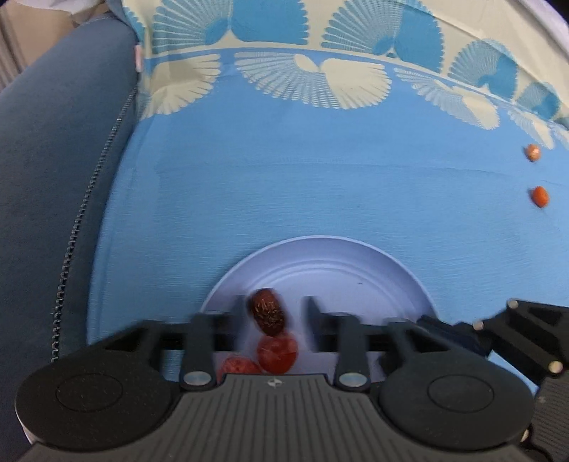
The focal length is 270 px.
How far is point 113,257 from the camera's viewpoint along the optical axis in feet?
0.71

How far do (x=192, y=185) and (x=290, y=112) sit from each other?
0.574 feet

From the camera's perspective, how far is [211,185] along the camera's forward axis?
27.5 centimetres

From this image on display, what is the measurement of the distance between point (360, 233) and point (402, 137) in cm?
18.3

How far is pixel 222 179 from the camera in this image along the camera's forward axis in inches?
11.00

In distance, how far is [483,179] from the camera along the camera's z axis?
299 millimetres

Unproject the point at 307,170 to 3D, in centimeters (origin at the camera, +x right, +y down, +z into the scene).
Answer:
(3.4, -7.5, 29.0)

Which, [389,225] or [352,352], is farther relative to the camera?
[389,225]

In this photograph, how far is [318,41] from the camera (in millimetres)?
377

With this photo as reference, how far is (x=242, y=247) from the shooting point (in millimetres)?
240

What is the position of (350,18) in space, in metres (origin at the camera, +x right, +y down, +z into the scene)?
(0.131, -0.394, 0.340)

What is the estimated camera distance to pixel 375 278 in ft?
0.72

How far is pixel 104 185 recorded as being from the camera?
25.0 centimetres

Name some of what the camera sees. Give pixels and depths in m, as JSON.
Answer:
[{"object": "plate", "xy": [355, 269], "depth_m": 0.222}, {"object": "dark red date", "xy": [269, 316], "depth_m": 0.143}]

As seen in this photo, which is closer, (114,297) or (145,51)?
(114,297)

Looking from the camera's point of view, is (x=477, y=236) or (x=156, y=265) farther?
(x=477, y=236)

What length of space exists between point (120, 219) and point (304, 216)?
0.19m

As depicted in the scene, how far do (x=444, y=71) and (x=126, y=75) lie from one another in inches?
24.58
